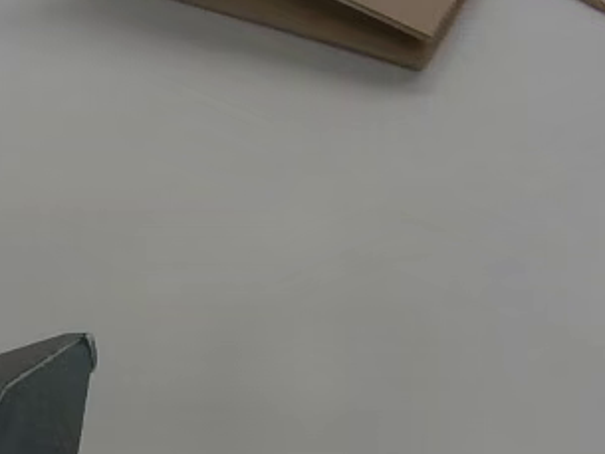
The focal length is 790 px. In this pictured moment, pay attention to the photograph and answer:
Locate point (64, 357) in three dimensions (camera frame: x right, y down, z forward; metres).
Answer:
(-0.027, 0.015, 0.087)

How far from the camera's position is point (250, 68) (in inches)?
10.25

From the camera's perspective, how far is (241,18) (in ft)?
0.893

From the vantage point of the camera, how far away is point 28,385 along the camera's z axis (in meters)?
0.076

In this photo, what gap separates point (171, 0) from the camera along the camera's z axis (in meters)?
0.282

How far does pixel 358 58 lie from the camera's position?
0.847 ft

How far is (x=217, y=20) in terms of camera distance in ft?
0.902

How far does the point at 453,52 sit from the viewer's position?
0.256 metres

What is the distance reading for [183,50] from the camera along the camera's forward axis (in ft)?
0.880

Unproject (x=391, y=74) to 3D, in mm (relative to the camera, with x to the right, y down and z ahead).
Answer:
(28, -47, 253)

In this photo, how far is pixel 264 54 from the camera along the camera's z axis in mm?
263
